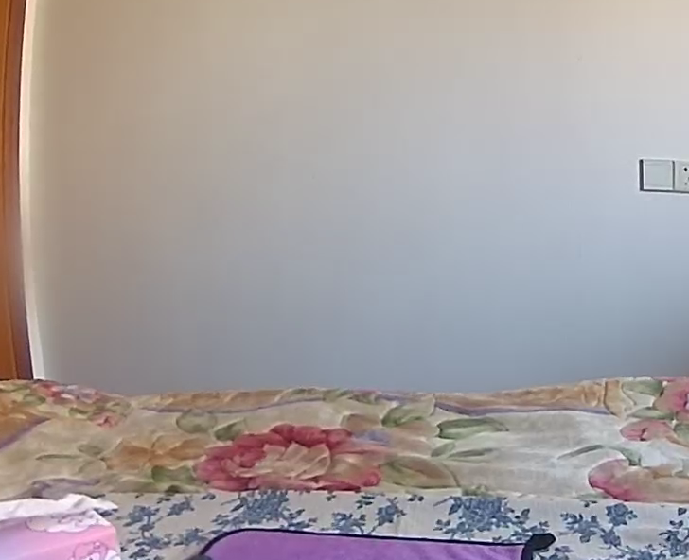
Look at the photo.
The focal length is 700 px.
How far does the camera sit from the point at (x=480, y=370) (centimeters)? Roughly 181.7 centimeters from the viewpoint.
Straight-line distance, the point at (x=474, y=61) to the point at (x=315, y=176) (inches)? It's about 20.3 inches.
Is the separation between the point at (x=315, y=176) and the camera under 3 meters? yes
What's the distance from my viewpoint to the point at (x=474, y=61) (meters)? The point at (x=474, y=61) sits about 1.766 meters away.
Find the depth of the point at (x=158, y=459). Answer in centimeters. Roughly 92.5 centimeters.
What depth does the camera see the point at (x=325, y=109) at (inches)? About 73.4 inches from the camera.
